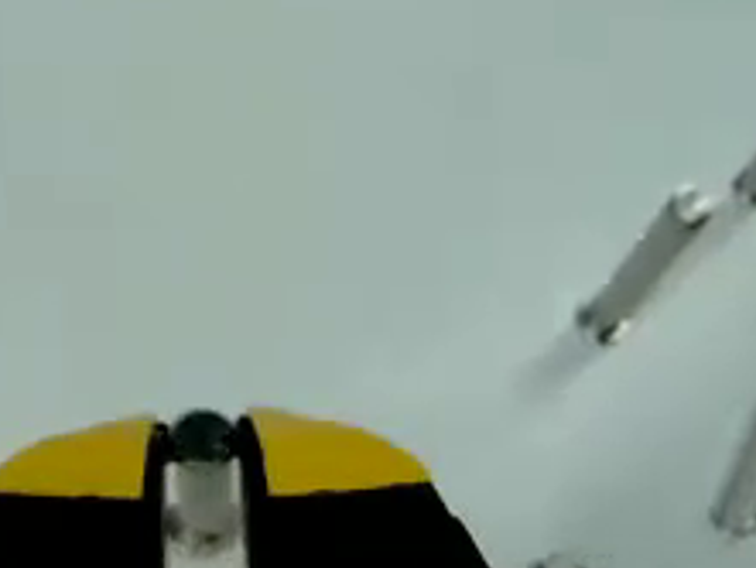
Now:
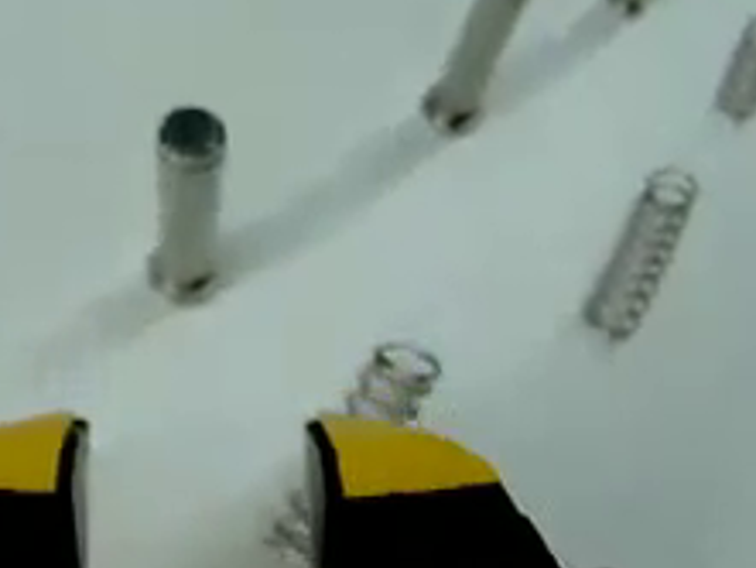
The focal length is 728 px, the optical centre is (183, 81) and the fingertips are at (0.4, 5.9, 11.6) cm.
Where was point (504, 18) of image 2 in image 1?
[669, 252]
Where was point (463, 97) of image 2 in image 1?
[615, 313]
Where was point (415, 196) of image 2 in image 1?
[568, 406]
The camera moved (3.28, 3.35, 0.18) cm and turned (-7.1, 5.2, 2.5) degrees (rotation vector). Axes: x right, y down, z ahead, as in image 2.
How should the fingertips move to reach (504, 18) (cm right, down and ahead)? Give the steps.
In image 1: (669, 252)
Lens distortion: too large to triangulate
Depth: about 15.9 cm
Right of the camera: about 7.5 cm
Down from the camera: about -1.5 cm
From the fingertips = (right, down, depth) - fingertips = (7.5, -1.5, 15.9) - (0.4, 5.9, 11.6) = (7.1, -7.4, 4.3) cm
Between the fingers? no
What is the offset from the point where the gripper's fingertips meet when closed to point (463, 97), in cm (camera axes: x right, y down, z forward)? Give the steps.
In image 1: (615, 313)
Lens distortion: too large to triangulate
Depth: about 18.2 cm
Right of the camera: about 7.4 cm
Down from the camera: about 0.4 cm
From the fingertips = (right, down, depth) - fingertips = (7.4, 0.4, 18.2) - (0.4, 5.9, 11.6) = (7.0, -5.5, 6.6) cm
Between the fingers? no
